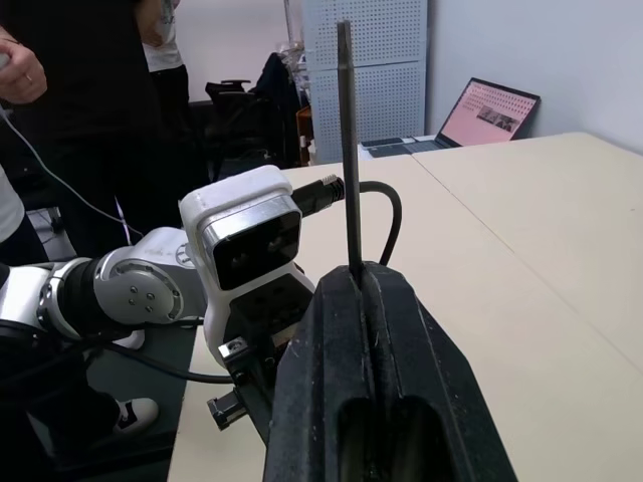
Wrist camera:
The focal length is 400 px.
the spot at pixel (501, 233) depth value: 54.1 centimetres
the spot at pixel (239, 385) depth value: 17.6 centimetres
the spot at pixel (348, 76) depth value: 8.4 centimetres
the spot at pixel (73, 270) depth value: 29.2 centimetres
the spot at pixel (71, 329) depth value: 28.8 centimetres
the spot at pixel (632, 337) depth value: 37.0 centimetres
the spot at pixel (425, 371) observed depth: 6.2 centimetres
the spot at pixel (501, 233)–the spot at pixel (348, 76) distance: 52.3 centimetres
